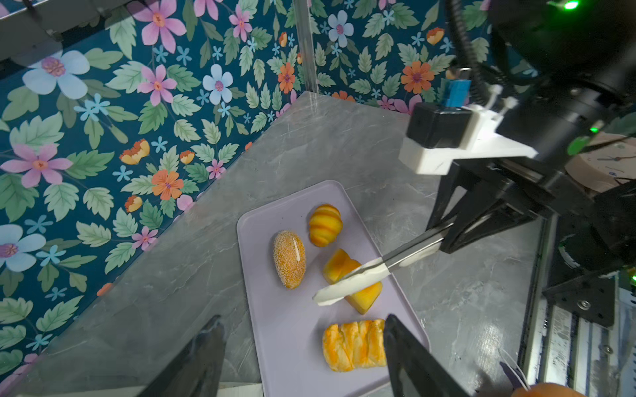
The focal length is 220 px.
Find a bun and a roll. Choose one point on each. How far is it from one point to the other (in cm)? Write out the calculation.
Bun: at (289, 259), depth ≈ 41.3 cm
Roll: at (354, 345), depth ≈ 32.7 cm
Difference in the image plane ≈ 14.2 cm
Depth difference = 41.3 − 32.7 = 8.6 cm
Total distance = √(difference in the image plane² + depth difference²) = √(14.2² + 8.6²) = 16.6 cm
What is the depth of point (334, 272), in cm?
36.7
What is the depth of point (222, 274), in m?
0.477
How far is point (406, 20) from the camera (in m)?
0.554
